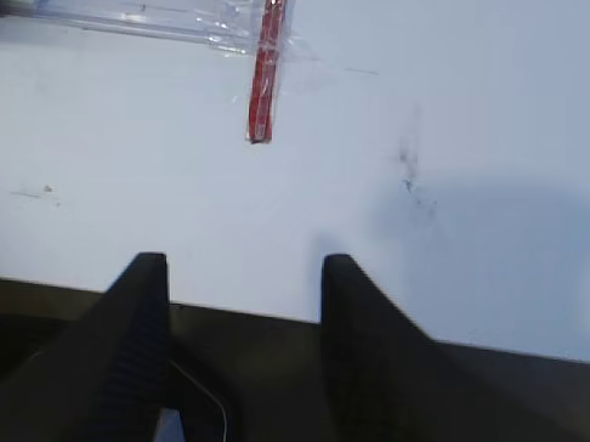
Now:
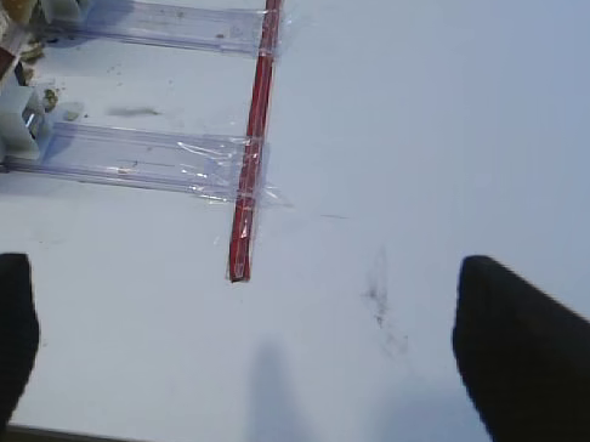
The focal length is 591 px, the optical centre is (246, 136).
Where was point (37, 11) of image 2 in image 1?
out of view
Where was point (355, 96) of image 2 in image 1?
out of view
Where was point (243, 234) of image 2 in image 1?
[264, 92]
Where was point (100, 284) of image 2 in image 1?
[111, 143]
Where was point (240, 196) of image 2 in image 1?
[262, 48]
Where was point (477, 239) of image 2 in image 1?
[525, 99]
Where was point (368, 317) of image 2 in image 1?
[396, 182]
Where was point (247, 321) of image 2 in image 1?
[267, 184]
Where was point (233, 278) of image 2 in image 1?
[253, 140]
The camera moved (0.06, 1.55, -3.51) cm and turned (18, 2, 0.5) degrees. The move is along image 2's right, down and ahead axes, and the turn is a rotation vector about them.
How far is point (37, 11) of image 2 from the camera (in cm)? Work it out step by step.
In image 1: out of view, so can't triangulate
Estimated depth ≈ 38.6 cm
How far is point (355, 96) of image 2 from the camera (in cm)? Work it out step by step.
In image 1: out of view, so can't triangulate
Estimated depth ≈ 36.9 cm
